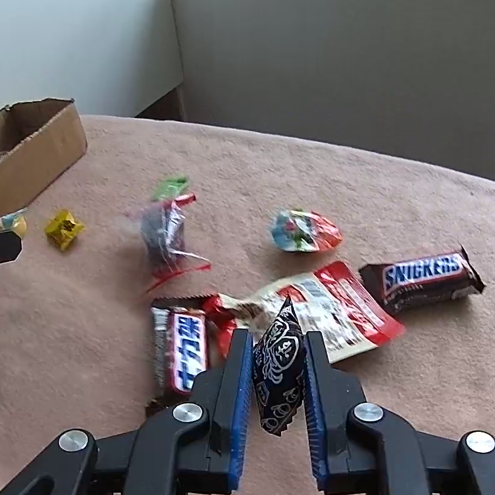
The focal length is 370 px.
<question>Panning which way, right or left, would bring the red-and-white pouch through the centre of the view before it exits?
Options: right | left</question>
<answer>right</answer>
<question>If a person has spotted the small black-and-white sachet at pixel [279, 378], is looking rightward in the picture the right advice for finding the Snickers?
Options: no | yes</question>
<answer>yes</answer>
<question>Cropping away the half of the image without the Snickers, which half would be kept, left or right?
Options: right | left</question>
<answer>right</answer>
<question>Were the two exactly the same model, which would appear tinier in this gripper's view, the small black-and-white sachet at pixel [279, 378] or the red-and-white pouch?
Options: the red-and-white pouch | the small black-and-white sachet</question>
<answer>the red-and-white pouch</answer>
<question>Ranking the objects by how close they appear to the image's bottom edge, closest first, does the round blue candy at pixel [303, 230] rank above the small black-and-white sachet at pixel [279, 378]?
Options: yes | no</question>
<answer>no</answer>
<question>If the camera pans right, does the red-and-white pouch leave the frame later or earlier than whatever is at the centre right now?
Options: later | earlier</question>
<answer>later</answer>
